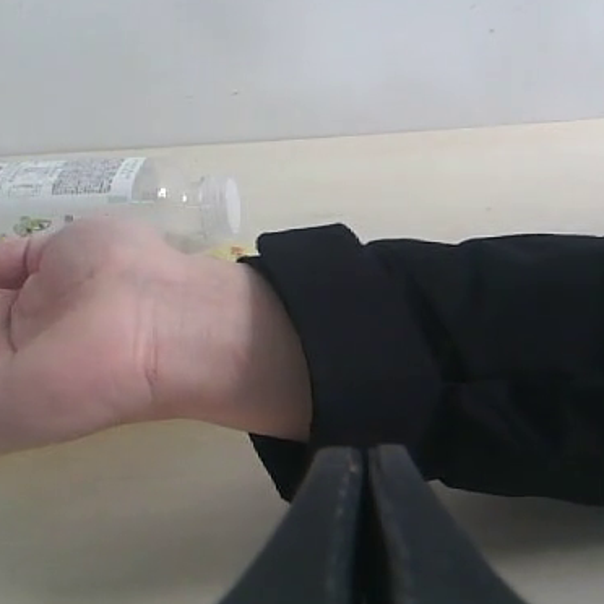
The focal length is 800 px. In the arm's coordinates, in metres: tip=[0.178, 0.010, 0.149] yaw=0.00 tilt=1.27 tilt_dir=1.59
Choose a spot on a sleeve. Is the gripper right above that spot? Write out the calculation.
Sleeve: pixel (565, 348)
Spot straight below the gripper: below the picture
Offset right in the picture ~ 0.069 m
Offset up in the picture ~ 0.132 m
Picture right, in the arm's axes = (cos(yaw), sin(yaw)) = (cos(0.00), sin(0.00)) = (1.000, 0.000)
Picture up, in the arm's axes = (-sin(yaw), cos(yaw)) = (0.000, 1.000)
Move = offset right * picture right + offset up * picture up = 0.069 * (1.000, 0.000) + 0.132 * (0.000, 1.000) = (0.069, 0.132) m
Goal = tip + move = (0.178, 0.010) + (0.069, 0.132) = (0.247, 0.142) m
Length of the move = sqrt(0.069**2 + 0.132**2) = 0.149 m
Lined up (within 0.02 m)? 0.149 >= 0.02, so no
